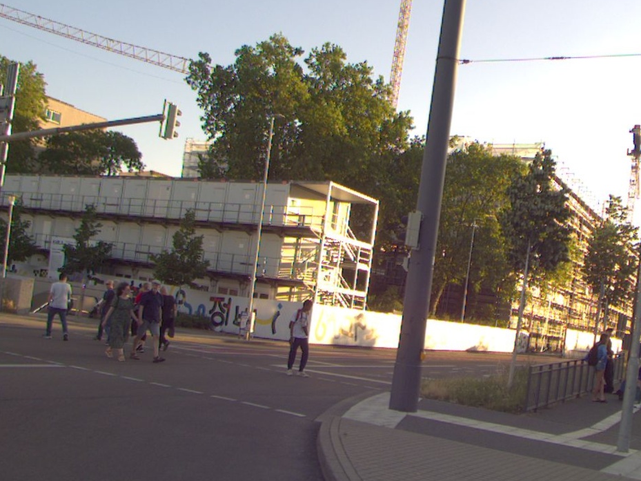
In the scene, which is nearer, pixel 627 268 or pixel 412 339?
pixel 412 339

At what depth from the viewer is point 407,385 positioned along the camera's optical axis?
11.2m

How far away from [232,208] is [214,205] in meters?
1.60

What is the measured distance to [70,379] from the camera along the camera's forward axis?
11.6 m

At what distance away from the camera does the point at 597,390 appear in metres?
15.5

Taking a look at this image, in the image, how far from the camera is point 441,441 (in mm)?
8788

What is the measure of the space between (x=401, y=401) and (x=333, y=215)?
108 feet

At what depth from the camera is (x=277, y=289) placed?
3975 cm

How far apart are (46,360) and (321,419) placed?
7.07 meters

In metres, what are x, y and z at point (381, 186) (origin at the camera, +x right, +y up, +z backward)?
(5.03, 4.21, -56.31)

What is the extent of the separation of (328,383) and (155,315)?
4.14m

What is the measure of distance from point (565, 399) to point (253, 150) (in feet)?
137

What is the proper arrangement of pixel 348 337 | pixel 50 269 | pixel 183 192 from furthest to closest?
pixel 50 269
pixel 183 192
pixel 348 337

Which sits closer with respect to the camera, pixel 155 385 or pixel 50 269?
pixel 155 385

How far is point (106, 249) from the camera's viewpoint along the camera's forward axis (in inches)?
1955

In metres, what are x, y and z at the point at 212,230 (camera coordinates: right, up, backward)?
(-6.44, 0.50, -43.25)

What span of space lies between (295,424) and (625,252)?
61.5 ft

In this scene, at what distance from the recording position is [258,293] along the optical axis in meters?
40.6

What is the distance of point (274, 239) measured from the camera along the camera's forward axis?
133 ft

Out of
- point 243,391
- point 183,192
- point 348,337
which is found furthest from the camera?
point 183,192

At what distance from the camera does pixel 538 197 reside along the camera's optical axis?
15761 mm

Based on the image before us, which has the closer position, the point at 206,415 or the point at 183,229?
the point at 206,415

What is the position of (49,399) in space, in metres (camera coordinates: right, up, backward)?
(-3.40, -1.97, -9.14)
